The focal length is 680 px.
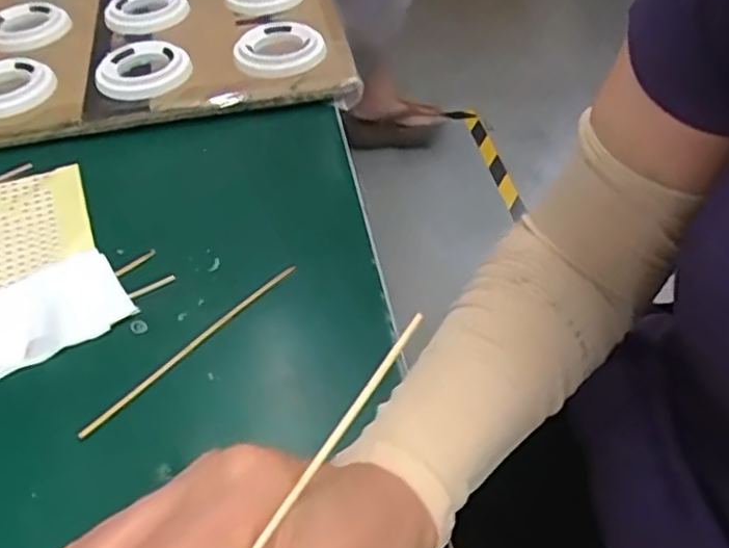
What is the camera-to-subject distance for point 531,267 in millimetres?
337

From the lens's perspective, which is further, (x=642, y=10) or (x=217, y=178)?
(x=217, y=178)

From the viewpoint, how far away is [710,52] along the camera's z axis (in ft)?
0.80

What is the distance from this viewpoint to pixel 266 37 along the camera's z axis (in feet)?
1.81

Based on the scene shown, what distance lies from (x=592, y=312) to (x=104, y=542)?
242mm

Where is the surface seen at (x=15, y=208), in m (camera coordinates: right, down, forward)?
(-0.232, -0.043, 0.447)

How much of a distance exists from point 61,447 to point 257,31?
1.217 feet

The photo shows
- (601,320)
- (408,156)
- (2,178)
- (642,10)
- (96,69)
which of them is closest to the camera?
(642,10)

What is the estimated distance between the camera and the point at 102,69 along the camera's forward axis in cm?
52.6

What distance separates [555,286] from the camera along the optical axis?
33.2cm

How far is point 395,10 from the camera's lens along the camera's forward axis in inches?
57.33

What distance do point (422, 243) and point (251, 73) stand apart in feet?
5.02

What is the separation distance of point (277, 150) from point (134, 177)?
5.57 inches

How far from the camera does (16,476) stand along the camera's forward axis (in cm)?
30.8

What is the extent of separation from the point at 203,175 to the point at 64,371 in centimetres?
23.1

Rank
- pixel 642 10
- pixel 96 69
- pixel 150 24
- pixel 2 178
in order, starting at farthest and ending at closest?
pixel 150 24
pixel 96 69
pixel 2 178
pixel 642 10

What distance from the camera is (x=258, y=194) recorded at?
24.46 inches

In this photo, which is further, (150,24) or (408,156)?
(408,156)

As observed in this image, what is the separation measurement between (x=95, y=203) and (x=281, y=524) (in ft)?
1.23

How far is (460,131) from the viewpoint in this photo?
2.11 meters

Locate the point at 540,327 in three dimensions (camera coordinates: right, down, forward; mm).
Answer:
(82, 25, 322)

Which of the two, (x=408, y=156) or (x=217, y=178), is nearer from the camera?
(x=217, y=178)

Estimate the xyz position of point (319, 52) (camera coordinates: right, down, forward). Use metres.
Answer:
(-0.036, -0.174, 0.535)
